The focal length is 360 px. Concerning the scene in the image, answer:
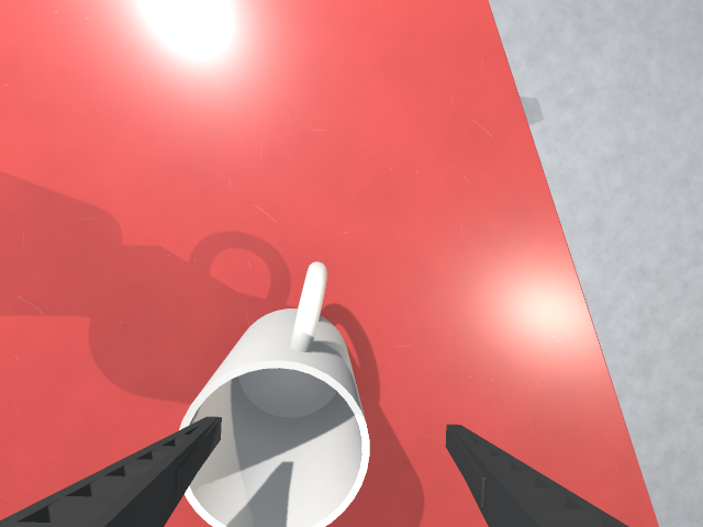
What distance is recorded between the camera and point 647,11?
1182mm

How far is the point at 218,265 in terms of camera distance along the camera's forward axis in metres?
0.229

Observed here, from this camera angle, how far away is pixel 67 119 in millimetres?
214

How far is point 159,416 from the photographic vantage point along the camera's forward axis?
0.233 m

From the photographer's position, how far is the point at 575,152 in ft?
3.931

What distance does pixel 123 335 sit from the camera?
0.744ft

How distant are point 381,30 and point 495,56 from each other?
0.251ft

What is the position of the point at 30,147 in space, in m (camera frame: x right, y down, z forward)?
(-0.191, -0.069, 0.213)

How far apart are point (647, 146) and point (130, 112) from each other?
5.087 feet

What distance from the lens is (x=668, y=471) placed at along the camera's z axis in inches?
52.40

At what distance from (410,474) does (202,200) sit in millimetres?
233

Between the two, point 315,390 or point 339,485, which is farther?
point 315,390

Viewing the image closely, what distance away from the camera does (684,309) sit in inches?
50.52

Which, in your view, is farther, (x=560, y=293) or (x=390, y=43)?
(x=560, y=293)

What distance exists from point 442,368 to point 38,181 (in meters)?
0.280

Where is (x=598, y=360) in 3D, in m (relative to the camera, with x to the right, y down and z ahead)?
(0.178, 0.070, 0.259)

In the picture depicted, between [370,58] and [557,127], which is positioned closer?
[370,58]
